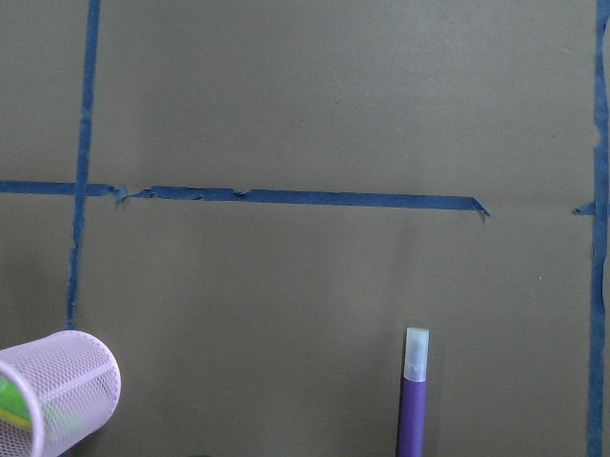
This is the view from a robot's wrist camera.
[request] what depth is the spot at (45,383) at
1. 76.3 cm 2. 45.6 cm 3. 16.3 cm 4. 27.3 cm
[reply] 4. 27.3 cm
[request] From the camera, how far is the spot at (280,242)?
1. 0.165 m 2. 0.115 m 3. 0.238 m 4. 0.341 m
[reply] 4. 0.341 m
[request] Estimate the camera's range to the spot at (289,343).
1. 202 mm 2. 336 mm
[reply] 2. 336 mm
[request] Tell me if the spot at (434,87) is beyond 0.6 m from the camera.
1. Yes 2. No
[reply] 2. No
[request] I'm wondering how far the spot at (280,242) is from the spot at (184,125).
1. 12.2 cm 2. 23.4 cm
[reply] 1. 12.2 cm
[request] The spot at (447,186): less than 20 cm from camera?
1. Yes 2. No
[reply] 2. No
